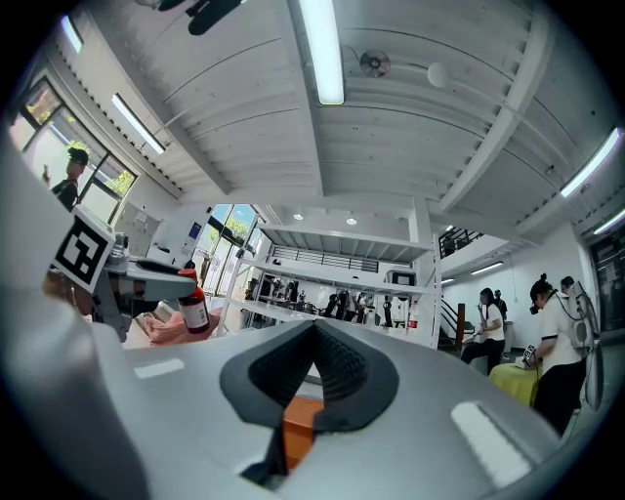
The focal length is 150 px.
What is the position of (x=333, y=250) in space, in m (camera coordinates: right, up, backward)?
(0.241, -0.029, -1.837)

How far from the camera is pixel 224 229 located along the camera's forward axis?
17.048 ft

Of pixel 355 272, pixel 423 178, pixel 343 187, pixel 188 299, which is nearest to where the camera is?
pixel 188 299

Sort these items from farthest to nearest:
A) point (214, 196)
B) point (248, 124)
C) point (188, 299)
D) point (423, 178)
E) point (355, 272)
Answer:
point (355, 272), point (214, 196), point (423, 178), point (248, 124), point (188, 299)

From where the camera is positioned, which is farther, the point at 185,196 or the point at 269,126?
the point at 185,196

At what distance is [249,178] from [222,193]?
869mm

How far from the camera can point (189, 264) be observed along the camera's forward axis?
3628 millimetres

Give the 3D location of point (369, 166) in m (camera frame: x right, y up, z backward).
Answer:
(0.702, 1.039, -1.671)

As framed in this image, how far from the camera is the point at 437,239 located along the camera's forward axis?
120.5 centimetres

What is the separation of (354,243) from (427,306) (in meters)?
1.055

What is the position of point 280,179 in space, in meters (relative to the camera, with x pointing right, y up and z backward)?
(-0.547, 1.127, -2.247)

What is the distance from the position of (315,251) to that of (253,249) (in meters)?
6.116

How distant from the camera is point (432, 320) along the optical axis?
126.0 cm

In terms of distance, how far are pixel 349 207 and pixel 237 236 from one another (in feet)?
18.081

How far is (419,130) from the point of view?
1.045 m

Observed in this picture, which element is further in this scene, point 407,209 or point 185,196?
point 185,196

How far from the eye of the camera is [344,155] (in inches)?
63.63

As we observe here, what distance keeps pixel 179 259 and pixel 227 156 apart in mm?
3358

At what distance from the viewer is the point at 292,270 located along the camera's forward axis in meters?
1.311

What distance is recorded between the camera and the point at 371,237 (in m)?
1.310

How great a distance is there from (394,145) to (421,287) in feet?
4.867

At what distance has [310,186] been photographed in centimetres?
229.1

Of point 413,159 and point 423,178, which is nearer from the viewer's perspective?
point 413,159
